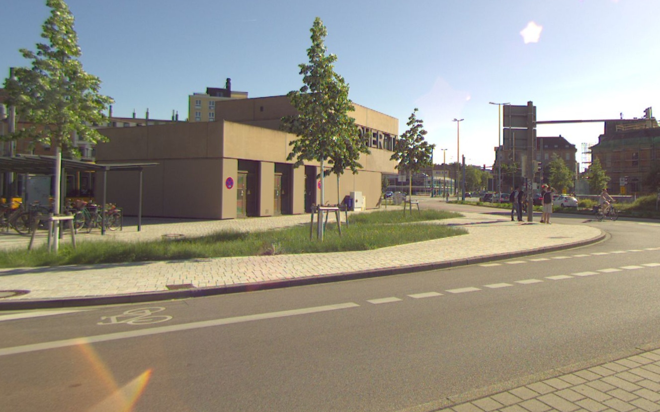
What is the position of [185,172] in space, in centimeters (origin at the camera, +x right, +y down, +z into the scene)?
(-704, -162, 2484)

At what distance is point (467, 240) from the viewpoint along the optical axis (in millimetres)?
13271

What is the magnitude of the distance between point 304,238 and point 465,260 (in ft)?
14.2

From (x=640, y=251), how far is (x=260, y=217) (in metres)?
16.7

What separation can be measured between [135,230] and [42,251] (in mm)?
7316

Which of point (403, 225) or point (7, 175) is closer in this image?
point (403, 225)

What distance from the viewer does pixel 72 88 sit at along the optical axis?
12.3 meters

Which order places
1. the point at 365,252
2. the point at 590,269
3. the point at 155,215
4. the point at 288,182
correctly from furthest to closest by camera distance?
the point at 288,182 > the point at 155,215 > the point at 365,252 > the point at 590,269

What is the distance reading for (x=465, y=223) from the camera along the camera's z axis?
2063 cm

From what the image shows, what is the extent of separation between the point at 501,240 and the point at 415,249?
3067mm

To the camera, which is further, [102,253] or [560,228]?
[560,228]

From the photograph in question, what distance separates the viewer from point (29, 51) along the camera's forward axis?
1151 centimetres

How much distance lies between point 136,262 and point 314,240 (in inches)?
161

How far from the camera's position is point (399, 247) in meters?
11.8

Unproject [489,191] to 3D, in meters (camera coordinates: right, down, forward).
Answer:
(20.23, -1.66, 60.43)

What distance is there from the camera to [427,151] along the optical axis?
86.4 feet

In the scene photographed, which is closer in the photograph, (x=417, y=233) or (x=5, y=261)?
(x=5, y=261)

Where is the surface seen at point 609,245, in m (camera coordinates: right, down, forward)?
(7.27, 1.00, 12.16)

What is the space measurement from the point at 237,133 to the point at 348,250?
584 inches

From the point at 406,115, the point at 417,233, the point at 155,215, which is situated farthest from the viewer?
the point at 406,115

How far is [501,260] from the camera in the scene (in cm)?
992

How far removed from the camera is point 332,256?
1030 cm

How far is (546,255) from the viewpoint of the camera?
10.3 m
